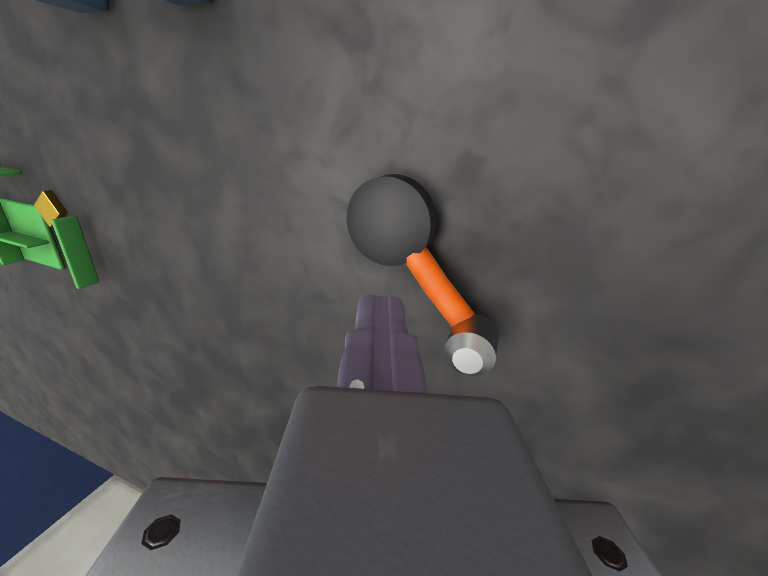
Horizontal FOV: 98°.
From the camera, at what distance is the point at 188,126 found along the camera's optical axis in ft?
0.781

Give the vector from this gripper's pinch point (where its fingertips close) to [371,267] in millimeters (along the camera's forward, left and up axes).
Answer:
(59, 6, 25)

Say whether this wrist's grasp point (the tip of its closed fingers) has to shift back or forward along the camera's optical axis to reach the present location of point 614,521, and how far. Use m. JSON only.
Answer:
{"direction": "back", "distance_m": 0.112}

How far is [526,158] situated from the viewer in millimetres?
169

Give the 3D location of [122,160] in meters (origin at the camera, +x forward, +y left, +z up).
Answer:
(0.276, 0.215, 0.105)

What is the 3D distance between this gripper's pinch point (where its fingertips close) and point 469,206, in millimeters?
78

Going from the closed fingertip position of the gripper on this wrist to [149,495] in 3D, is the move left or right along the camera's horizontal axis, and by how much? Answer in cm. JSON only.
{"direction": "left", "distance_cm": 3.5}

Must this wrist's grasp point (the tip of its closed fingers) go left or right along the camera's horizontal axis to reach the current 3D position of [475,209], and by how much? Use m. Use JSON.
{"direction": "right", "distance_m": 0.053}

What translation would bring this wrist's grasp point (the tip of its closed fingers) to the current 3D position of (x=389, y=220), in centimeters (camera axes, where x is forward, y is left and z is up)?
(2.0, -0.5, 4.9)

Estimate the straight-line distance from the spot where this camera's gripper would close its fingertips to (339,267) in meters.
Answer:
0.079

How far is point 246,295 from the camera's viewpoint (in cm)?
28.3

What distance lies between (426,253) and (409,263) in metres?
0.011

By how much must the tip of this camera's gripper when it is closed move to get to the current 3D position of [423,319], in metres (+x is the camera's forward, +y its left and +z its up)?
(0.059, -0.029, -0.010)

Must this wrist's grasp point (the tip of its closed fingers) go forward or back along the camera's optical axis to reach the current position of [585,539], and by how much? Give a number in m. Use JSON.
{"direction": "back", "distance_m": 0.115}

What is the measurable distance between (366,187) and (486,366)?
0.118m

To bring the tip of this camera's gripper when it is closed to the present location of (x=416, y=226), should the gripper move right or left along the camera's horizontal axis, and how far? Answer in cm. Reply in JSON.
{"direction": "right", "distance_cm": 2.0}

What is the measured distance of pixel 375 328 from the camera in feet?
0.437

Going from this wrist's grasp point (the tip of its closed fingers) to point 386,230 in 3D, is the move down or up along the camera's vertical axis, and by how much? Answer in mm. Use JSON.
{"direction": "up", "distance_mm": 44}

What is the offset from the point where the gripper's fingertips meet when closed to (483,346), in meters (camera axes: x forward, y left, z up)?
(0.008, -0.054, -0.019)
